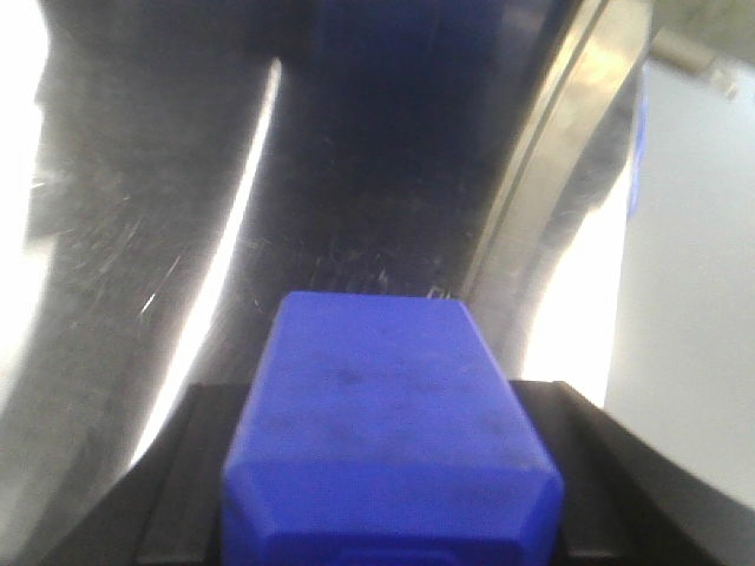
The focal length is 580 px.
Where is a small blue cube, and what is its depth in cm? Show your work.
Pixel: (386, 448)
Opposite edges: (237, 429), (533, 429)
Apparent size = 533 - 237 = 296 px
Real size ≈ 3.9 cm
Depth = focal length * real size / apparent size = 580 * 3.9 / 296 = 7.6 cm
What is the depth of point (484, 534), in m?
0.064
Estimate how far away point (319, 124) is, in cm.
35.4
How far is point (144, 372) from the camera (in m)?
0.262
